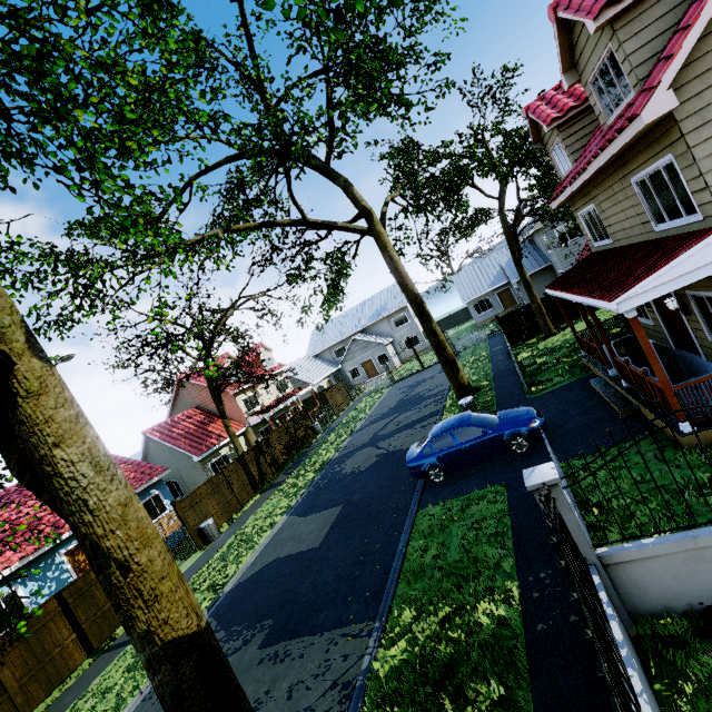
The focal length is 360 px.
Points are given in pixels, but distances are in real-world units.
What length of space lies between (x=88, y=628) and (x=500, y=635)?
14385 mm

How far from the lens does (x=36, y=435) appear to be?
107 inches

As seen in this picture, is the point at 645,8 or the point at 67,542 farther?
the point at 67,542

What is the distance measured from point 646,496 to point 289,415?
2930 centimetres

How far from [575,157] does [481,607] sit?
1262 cm

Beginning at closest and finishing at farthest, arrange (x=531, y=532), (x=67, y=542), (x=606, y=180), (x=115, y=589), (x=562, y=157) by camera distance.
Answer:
(x=115, y=589) → (x=531, y=532) → (x=606, y=180) → (x=562, y=157) → (x=67, y=542)

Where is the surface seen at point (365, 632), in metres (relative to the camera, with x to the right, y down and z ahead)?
(0.20, 5.71, 7.36)

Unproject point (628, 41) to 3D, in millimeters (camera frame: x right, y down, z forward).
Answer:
(4981, -5756, 6520)

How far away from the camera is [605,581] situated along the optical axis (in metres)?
4.75

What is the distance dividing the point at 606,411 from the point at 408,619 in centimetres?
784

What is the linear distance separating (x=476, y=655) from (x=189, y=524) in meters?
15.3

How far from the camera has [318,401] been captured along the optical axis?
125 ft

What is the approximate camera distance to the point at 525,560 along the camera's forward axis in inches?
270

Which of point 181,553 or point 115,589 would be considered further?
point 181,553

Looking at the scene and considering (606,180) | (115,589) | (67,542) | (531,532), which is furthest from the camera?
(67,542)

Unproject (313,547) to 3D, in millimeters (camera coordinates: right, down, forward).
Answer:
(-1420, 6363, 11805)

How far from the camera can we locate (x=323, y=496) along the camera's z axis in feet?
51.8

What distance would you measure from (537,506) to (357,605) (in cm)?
470

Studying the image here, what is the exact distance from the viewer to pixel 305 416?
28.8 meters

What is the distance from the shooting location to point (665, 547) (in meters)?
4.53

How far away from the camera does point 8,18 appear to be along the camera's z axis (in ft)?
13.8

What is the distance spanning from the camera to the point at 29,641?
11.1 metres

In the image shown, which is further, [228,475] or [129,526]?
[228,475]
